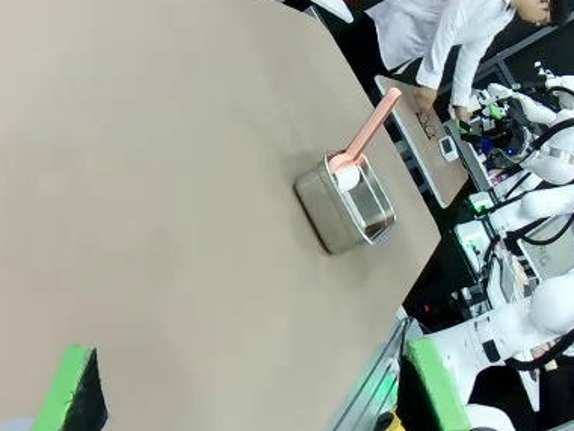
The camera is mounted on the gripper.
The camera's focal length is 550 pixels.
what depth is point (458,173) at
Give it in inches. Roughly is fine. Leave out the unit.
106
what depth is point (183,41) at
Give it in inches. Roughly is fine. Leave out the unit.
24
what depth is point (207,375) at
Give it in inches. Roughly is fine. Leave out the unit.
16
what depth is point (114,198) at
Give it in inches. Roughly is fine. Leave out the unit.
16
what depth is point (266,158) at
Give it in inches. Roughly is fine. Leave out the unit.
26
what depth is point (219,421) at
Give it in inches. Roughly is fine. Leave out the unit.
15
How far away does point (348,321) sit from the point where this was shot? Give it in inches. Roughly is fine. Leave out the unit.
25
